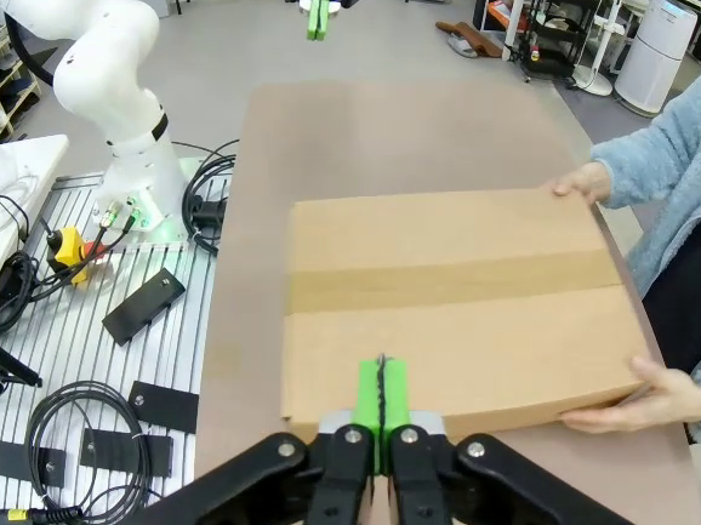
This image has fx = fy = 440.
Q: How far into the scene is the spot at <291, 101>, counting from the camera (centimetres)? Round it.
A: Roughly 78 cm.
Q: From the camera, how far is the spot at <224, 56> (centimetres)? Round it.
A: 265 cm or so.
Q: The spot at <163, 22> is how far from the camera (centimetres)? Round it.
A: The camera is 313 cm from the spot at <163, 22>.
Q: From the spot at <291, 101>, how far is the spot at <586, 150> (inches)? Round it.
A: Around 80 in.
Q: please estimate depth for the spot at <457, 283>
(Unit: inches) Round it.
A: Maybe 16 in.
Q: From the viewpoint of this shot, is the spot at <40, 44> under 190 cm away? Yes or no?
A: No
